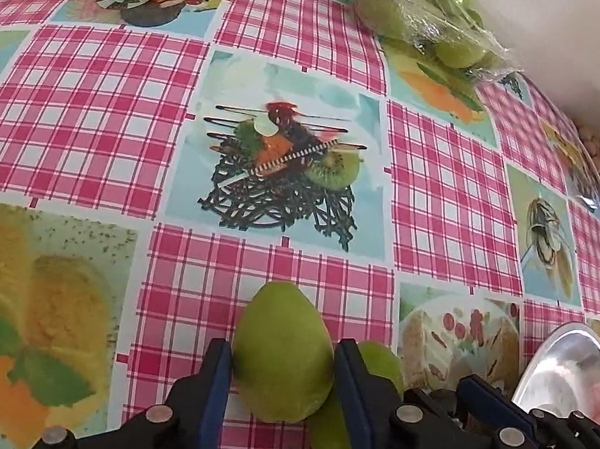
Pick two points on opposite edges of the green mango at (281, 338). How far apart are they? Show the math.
Real span: about 5.3 cm
Opposite edges: (280, 281), (284, 421)
Span in pixels = sqrt((284 - 280)^2 + (421 - 281)^2) = 140 px
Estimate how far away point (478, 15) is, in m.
0.273
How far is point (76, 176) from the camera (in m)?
0.145
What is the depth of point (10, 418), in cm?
10.6
